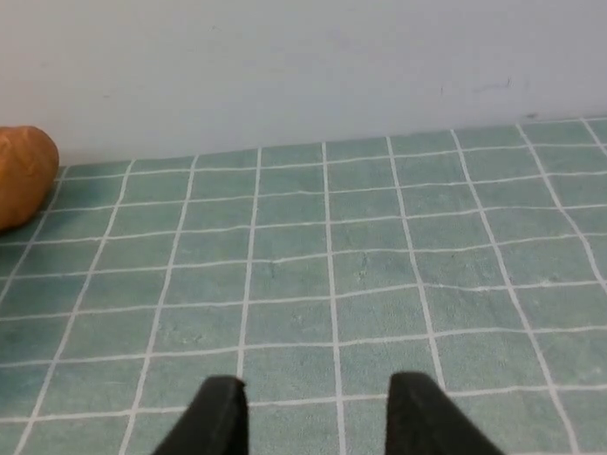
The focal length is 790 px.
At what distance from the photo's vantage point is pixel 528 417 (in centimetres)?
34.3

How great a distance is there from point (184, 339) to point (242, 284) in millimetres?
54

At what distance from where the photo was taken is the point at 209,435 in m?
0.095

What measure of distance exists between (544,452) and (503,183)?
0.765 feet

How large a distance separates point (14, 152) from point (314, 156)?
0.210 m

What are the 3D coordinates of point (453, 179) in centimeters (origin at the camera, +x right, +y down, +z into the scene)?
(10.0, -3.3, 53.4)

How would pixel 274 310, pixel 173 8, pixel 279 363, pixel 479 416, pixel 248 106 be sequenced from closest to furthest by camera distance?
pixel 479 416 → pixel 279 363 → pixel 274 310 → pixel 173 8 → pixel 248 106

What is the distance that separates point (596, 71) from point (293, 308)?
0.996 feet

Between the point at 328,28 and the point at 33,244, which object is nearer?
the point at 33,244

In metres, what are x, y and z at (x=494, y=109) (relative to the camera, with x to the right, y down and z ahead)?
(0.142, -0.088, 0.591)

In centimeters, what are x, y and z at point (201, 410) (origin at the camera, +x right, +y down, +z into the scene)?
(-1.3, 2.4, 10.2)

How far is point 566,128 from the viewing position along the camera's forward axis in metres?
0.584

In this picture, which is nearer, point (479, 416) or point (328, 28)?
point (479, 416)

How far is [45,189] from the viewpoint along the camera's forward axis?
53.8 cm

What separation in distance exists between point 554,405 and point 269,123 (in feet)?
1.057

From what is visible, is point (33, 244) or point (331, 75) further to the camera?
point (331, 75)

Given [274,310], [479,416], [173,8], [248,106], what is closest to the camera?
[479,416]

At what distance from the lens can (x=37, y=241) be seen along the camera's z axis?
0.515 meters

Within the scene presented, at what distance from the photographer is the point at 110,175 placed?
58.8 centimetres

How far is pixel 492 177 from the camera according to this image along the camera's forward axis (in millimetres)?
531

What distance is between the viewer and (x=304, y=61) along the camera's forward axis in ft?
1.861

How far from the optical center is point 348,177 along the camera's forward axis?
551 millimetres

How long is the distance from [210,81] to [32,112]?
0.137 m
